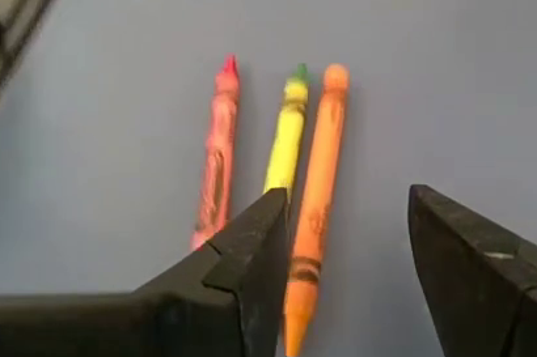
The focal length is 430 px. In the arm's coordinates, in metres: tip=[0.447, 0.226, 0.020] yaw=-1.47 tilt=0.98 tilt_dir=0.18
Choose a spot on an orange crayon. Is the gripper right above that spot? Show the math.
Orange crayon: at (317, 193)
Going straight down, the gripper lands at: (352, 239)
Error right in the picture: about -0.009 m
Error up in the picture: about 0.011 m
Picture right, in the arm's axes = (cos(yaw), sin(yaw)) = (cos(-1.47), sin(-1.47)) = (0.101, -0.995)
Picture up, in the arm's axes = (-sin(yaw), cos(yaw)) = (0.995, 0.101)
Move = error right * picture right + error up * picture up = -0.009 * (0.101, -0.995) + 0.011 * (0.995, 0.101) = (0.010, 0.010) m
Goal = tip + move = (0.447, 0.226) + (0.010, 0.010) = (0.457, 0.236) m
Distance to move = sqrt(0.010^2 + 0.010^2) = 0.014 m
Lined up (within 0.02 m)? 0.014 < 0.02, so yes
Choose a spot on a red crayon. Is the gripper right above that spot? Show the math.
Red crayon: at (215, 149)
Going straight down, the gripper lands at: (352, 239)
Error right in the picture: about -0.041 m
Error up in the picture: about 0.028 m
Picture right, in the arm's axes = (cos(yaw), sin(yaw)) = (cos(-1.47), sin(-1.47)) = (0.101, -0.995)
Picture up, in the arm's axes = (-sin(yaw), cos(yaw)) = (0.995, 0.101)
Move = error right * picture right + error up * picture up = -0.041 * (0.101, -0.995) + 0.028 * (0.995, 0.101) = (0.024, 0.044) m
Goal = tip + move = (0.447, 0.226) + (0.024, 0.044) = (0.471, 0.270) m
Distance to move = sqrt(0.024^2 + 0.044^2) = 0.050 m
Lined up (within 0.02 m)? 0.050 >= 0.02, so no
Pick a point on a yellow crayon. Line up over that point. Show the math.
Yellow crayon: at (283, 132)
Going straight down, the gripper lands at: (352, 239)
Error right in the picture: about -0.020 m
Error up in the picture: about 0.033 m
Picture right, in the arm's axes = (cos(yaw), sin(yaw)) = (cos(-1.47), sin(-1.47)) = (0.101, -0.995)
Picture up, in the arm's axes = (-sin(yaw), cos(yaw)) = (0.995, 0.101)
Move = error right * picture right + error up * picture up = -0.020 * (0.101, -0.995) + 0.033 * (0.995, 0.101) = (0.031, 0.023) m
Goal = tip + move = (0.447, 0.226) + (0.031, 0.023) = (0.478, 0.249) m
Distance to move = sqrt(0.031^2 + 0.023^2) = 0.039 m
Lined up already (within 0.02 m)? 0.039 >= 0.02, so no
